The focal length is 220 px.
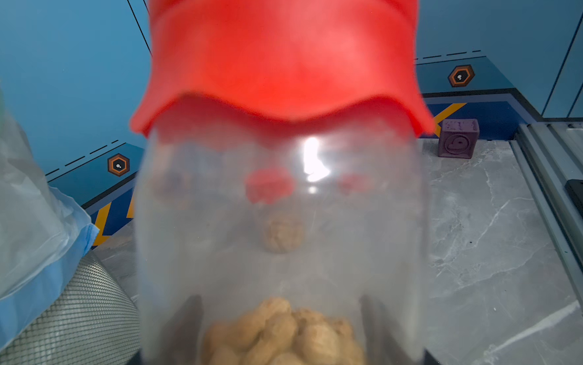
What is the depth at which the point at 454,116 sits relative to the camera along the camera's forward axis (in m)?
0.556

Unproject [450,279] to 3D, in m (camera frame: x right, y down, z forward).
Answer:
(0.191, 0.110, 0.274)

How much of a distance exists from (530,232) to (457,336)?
188 mm

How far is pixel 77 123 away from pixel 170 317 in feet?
1.527

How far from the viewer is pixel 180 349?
7.2 cm

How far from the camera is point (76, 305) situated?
173 mm

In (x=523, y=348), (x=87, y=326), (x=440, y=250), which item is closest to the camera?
(x=87, y=326)

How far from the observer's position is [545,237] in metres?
0.296

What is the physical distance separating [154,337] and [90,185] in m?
0.385

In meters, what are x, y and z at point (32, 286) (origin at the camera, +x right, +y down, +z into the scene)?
(-0.161, 0.060, 0.131)

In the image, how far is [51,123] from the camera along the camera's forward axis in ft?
1.259

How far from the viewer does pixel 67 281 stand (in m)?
0.157

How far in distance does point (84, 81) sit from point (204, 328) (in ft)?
1.767

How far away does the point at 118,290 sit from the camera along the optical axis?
24.4 cm

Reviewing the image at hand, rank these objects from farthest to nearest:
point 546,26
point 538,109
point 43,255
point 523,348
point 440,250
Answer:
point 538,109, point 546,26, point 440,250, point 523,348, point 43,255

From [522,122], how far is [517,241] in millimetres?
355

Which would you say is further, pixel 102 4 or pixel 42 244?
pixel 102 4

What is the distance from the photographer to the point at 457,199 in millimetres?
373

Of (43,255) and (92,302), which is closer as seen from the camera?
(43,255)

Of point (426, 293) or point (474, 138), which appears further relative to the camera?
point (474, 138)

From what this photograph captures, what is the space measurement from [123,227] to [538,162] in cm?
82.2

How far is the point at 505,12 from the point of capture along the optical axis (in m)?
0.430

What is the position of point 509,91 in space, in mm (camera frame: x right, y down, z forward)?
(462, -180, 487)
